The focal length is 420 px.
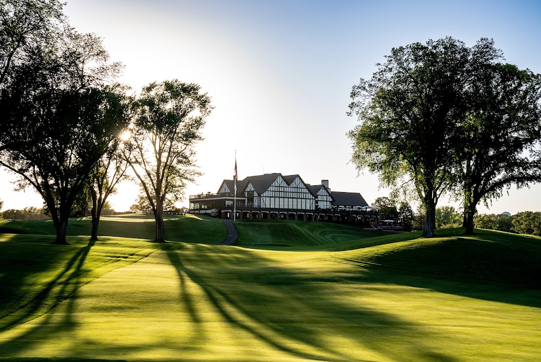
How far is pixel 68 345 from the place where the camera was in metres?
11.5

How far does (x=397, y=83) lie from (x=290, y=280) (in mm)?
24519

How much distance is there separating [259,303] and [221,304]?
1.98m

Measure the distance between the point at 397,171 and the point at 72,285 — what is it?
3164cm

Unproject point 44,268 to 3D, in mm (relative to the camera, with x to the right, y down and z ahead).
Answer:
(-14851, 5736, 27750)

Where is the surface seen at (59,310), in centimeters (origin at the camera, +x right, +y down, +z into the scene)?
(-905, 556, 1814)

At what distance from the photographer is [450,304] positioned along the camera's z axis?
2314 cm

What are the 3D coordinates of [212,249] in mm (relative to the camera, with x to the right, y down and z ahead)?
(-6262, 7339, 45375)

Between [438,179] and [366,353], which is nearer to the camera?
[366,353]

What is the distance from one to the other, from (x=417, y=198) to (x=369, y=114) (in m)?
10.1

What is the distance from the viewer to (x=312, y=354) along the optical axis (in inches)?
466

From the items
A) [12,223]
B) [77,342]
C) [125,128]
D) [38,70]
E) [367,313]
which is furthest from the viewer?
[12,223]

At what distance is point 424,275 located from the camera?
33.2m

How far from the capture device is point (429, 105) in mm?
42094

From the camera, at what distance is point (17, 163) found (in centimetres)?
3578

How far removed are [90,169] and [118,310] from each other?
2299cm

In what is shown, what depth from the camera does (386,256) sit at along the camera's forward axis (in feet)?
125

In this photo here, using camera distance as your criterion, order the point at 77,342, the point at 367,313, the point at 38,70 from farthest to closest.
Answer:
1. the point at 38,70
2. the point at 367,313
3. the point at 77,342

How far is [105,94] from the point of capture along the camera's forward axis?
3778 centimetres

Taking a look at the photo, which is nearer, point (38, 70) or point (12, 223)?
point (38, 70)

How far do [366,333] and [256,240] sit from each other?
5893cm

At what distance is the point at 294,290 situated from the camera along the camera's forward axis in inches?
1006

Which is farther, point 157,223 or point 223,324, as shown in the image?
point 157,223
